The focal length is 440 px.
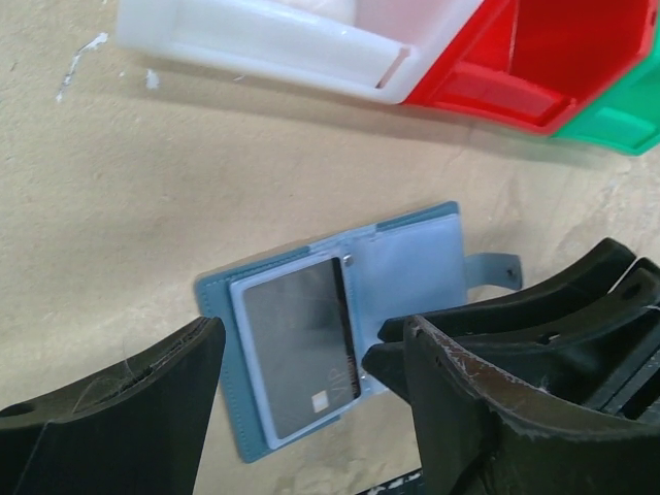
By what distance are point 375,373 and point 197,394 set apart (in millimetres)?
102

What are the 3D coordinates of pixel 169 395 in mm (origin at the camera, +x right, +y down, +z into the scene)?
(-36, 33, 99)

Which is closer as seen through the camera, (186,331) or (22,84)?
(186,331)

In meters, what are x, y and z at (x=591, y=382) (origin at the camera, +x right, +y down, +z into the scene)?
(0.096, 0.049, 0.160)

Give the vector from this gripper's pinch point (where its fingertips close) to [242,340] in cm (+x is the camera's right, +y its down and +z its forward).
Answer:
(-3.6, 1.9, 6.7)

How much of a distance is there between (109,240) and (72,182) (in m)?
0.026

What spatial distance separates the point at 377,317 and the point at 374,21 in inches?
6.05

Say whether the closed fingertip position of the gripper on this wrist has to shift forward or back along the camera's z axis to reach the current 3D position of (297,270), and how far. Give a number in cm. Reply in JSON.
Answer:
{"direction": "forward", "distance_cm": 7.7}

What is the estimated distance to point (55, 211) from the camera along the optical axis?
165 mm

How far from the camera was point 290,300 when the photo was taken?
225 millimetres

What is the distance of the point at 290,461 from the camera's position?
245 mm

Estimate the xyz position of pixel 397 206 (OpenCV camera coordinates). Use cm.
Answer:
(3.9, -2.3, 25.5)

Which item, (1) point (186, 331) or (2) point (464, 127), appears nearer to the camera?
(1) point (186, 331)

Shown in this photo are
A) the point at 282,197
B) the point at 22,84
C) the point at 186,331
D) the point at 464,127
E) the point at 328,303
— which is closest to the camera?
the point at 186,331

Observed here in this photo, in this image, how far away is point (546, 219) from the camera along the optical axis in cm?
33.6

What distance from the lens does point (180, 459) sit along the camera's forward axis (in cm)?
10.7

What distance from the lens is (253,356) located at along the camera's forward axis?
0.720 ft

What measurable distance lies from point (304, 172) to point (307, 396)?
12.0 cm

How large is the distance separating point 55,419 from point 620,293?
0.176 meters

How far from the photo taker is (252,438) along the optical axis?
228mm

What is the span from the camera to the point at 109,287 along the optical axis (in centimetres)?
18.0

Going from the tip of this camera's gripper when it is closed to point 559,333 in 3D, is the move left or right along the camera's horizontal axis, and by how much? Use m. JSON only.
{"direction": "right", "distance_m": 0.093}

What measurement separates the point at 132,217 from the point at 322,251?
0.093 m

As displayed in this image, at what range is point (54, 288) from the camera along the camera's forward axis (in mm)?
169

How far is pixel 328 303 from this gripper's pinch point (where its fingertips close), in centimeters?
9.1

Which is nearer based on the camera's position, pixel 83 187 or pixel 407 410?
pixel 83 187

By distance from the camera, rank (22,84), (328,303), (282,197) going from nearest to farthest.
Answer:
(22,84)
(282,197)
(328,303)
